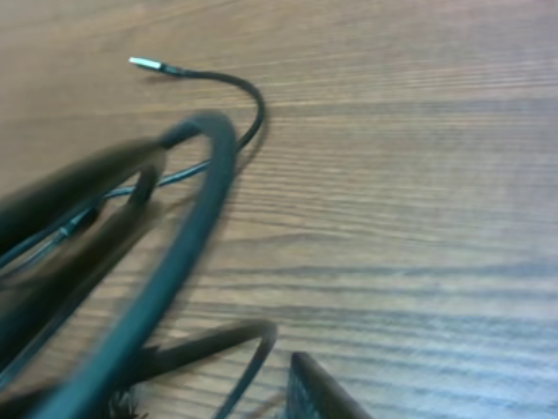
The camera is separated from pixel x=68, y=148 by 341 mm.
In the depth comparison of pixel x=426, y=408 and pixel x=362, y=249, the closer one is pixel x=426, y=408.
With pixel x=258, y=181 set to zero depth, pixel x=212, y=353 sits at -53 mm.
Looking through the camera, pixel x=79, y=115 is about 364 mm away.
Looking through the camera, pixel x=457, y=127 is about 244 mm away.
